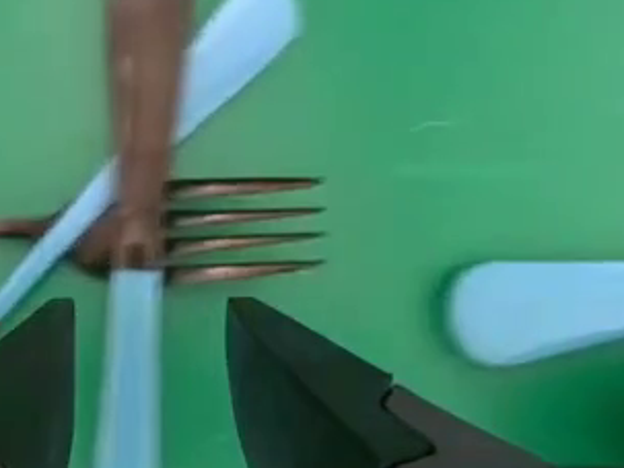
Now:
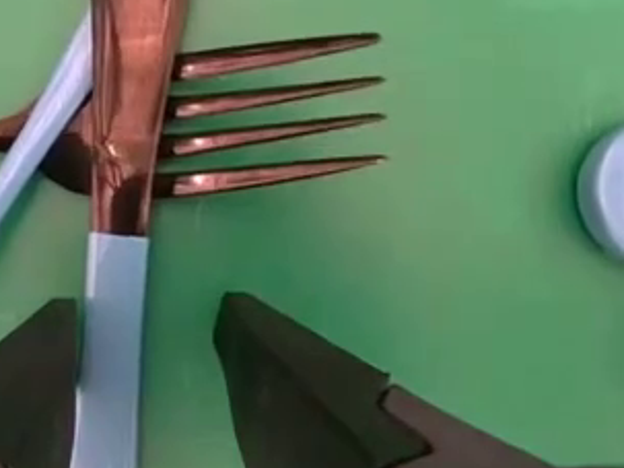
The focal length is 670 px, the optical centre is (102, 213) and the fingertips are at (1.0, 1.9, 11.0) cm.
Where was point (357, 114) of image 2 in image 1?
[303, 232]
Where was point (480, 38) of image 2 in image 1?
[384, 192]
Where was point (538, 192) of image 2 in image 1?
[416, 306]
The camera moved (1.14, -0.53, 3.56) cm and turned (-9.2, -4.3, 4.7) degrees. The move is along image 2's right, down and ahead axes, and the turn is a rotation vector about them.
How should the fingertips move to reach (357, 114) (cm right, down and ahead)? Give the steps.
Same point in image 1: (303, 232)
Lens distortion: too large to triangulate
Depth ≈ 10.0 cm
Right of the camera = (x − centre x) × depth / focal length = (357 − 102) × 10.0 / 670 = 3.8 cm
Down from the camera = (y − centre y) × depth / focal length = (114 − 213) × 10.0 / 670 = -1.5 cm
Offset = (right, down, depth) − fingertips = (3.8, -1.5, 10.0) − (1.0, 1.9, 11.0) = (2.8, -3.4, -1.0) cm
Would closing now pinch that exact spot? no
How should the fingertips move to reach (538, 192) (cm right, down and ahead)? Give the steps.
Same point in image 1: (416, 306)
Lens distortion: small
With the camera's turn undone = (416, 306) rotated by (9.2, 4.3, -4.7) degrees = (480, 170)
Parallax in x = 480 − 538 = -58 px
Pixels from centre = 480 − 102 = 378 px
Depth = (focal length × move right − pixels from centre × move ahead) / parallax = (670 × 1.14 − 378 × 3.56) / (-58) = (763.8 − 1345.68) / (-58) = -581.88 / (-58) = 10.0 cm
Right of the camera = (x − centre x) × depth / focal length = (538 − 102) × 10.0 / 670 = 6.5 cm
Down from the camera = (y − centre y) × depth / focal length = (192 − 213) × 10.0 / 670 = -0.3 cm
Offset = (right, down, depth) − fingertips = (6.5, -0.3, 10.0) − (1.0, 1.9, 11.0) = (5.5, -2.2, -1.0) cm
Would closing now pinch that exact spot? no
